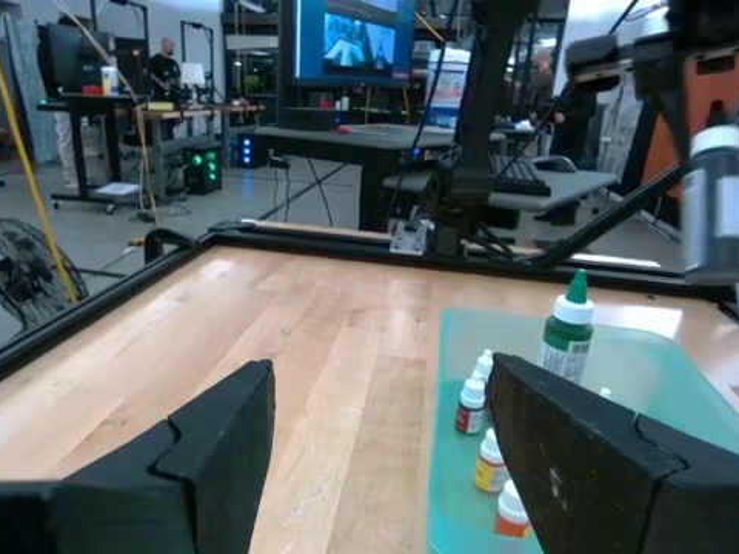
Question: How far forward along the gripper's pointing direction does the bottle at pixel (721,202) sit relative to the gripper's fingertips?
Answer: around 0.209 m

Question: How should I move, left or right, to get my gripper in line with the bottle at pixel (721,202)?
Answer: right

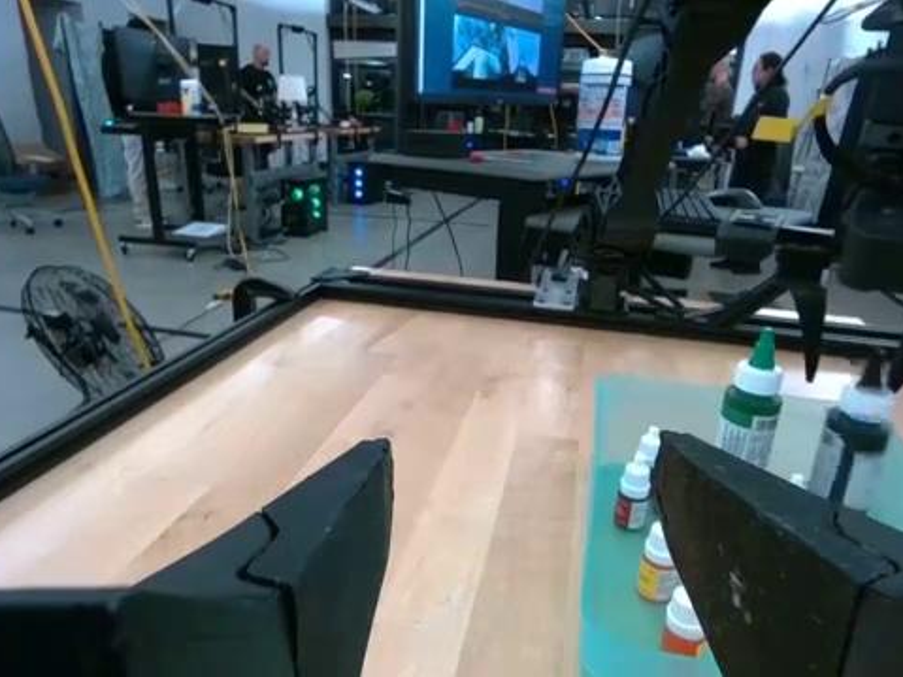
Question: How far forward along the gripper's pointing direction does the bottle at pixel (853,423) sit relative to the gripper's fingertips?
Answer: around 0.220 m

Question: How should I move, left or right, to get my gripper in line with the bottle at pixel (853,423)?
Answer: right

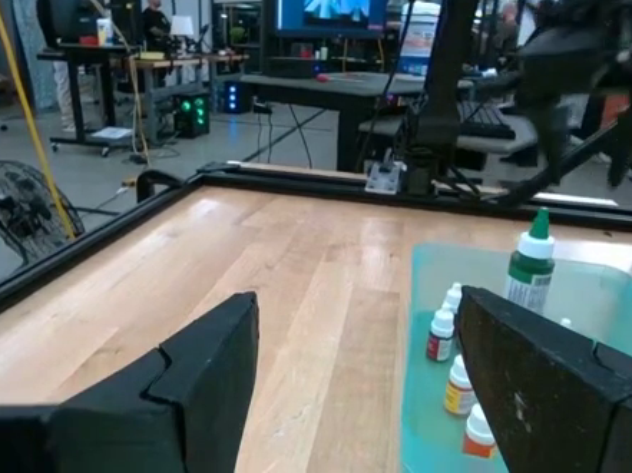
Question: How far forward along the gripper's pointing direction does the taller green-tipped bottle at pixel (532,261) sit relative to the gripper's fingertips?
Answer: around 0.246 m

Question: How should I move, left or right, to get my gripper in line with the taller green-tipped bottle at pixel (532,261)?
Answer: right

